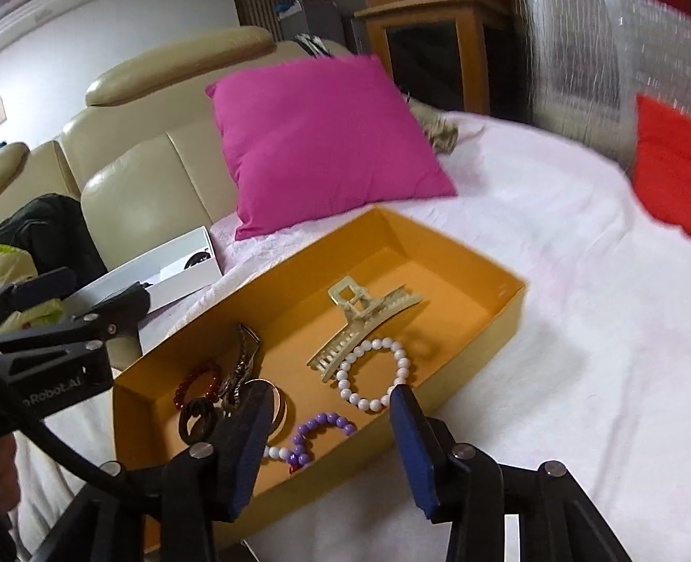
### Tell me if the spot at (431, 352) is farther away than the spot at (492, 114). Answer yes or no.
no

### What distance separates the spot at (123, 399) from the spot at (492, 114) in centimetres? Round it. Say it as you would aloud.
one hundred nine centimetres

### Please compare the spot at (590, 184) and the spot at (304, 411) and say which is nearer to the camera.
the spot at (304, 411)

### I'd like to know which is nearer the camera: the spot at (180, 528) or the spot at (123, 399).
the spot at (180, 528)

### More than 90 centimetres between the camera and the spot at (349, 223)? Answer yes or no.
no

### Checking: how far is the spot at (431, 352) from the spot at (349, 223) in centimetres? Round it. Say it as you would aloud.
seventeen centimetres

